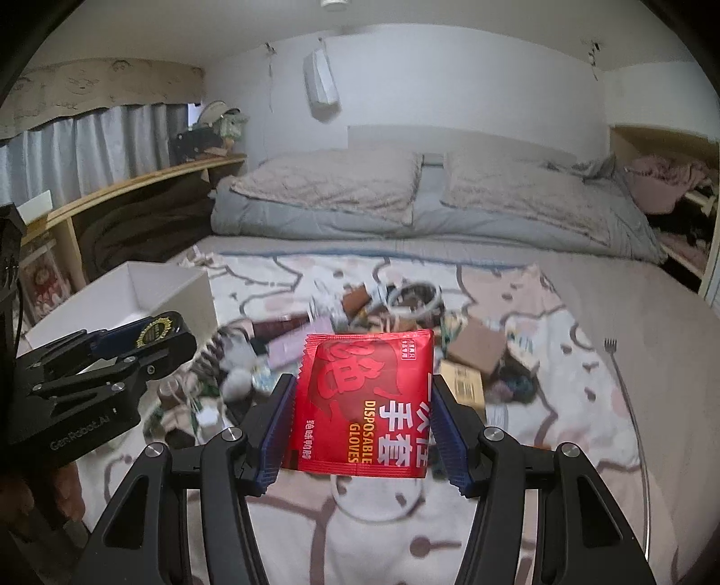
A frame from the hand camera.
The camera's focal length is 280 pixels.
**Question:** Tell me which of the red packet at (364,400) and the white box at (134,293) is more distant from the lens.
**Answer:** The white box.

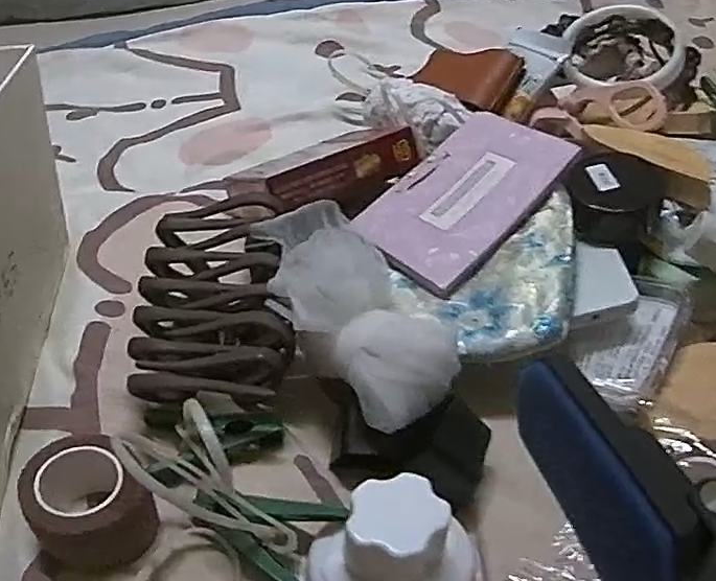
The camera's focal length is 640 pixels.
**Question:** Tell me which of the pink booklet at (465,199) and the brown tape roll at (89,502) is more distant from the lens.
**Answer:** The pink booklet.

